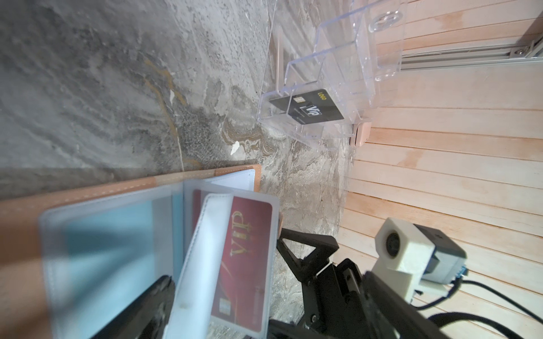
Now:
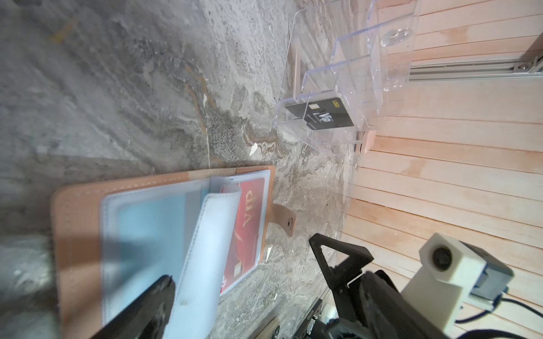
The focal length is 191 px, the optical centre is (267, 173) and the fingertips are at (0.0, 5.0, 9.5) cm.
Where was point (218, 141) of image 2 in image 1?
[192, 141]
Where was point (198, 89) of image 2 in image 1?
[163, 84]
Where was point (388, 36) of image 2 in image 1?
[376, 20]
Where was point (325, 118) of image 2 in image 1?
[313, 111]
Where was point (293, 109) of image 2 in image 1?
[278, 103]
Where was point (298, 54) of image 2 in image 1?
[280, 44]
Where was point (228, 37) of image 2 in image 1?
[195, 26]
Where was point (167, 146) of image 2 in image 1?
[128, 149]
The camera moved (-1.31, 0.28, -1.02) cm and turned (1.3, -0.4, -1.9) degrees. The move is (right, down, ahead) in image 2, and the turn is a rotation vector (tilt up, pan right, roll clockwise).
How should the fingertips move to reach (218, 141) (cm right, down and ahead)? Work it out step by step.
Match in image 1: (192, 141)
Lens distortion: small
Without the rotation = (192, 141) rotated by (-1.3, 0.4, 1.9) degrees = (195, 143)
Parallax in x = 195 − 218 = -23 px
Pixels from centre = 195 − 267 = -72 px
Depth = (focal length × move right − pixels from centre × move ahead) ÷ parallax = (191 × (-1.31) − (-72) × (-1.02)) ÷ (-23) = (-250.21 − 73.44) ÷ (-23) = -323.65 ÷ (-23) = 14.1 cm
Right of the camera ≈ -3.5 cm
Down from the camera ≈ -2.2 cm
Offset = (right, down, depth) − fingertips = (-3.5, -2.2, 14.1) − (0.0, 5.0, 9.5) = (-3.5, -7.2, 4.6) cm
Would closing now pinch that exact spot? no
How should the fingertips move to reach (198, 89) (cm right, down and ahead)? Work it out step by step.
Match in image 1: (163, 84)
Lens distortion: small
Without the rotation = (163, 84) rotated by (-1.3, 0.4, 1.9) degrees = (169, 86)
Parallax in x = 169 − 198 = -29 px
Pixels from centre = 169 − 267 = -98 px
Depth = (focal length × move right − pixels from centre × move ahead) ÷ parallax = (191 × (-1.31) − (-98) × (-1.02)) ÷ (-29) = (-250.21 − 99.96) ÷ (-29) = -350.17 ÷ (-29) = 12.1 cm
Right of the camera ≈ -4.3 cm
Down from the camera ≈ -5.0 cm
Offset = (right, down, depth) − fingertips = (-4.3, -5.0, 12.1) − (0.0, 5.0, 9.5) = (-4.3, -10.0, 2.6) cm
Would closing now pinch that exact spot? no
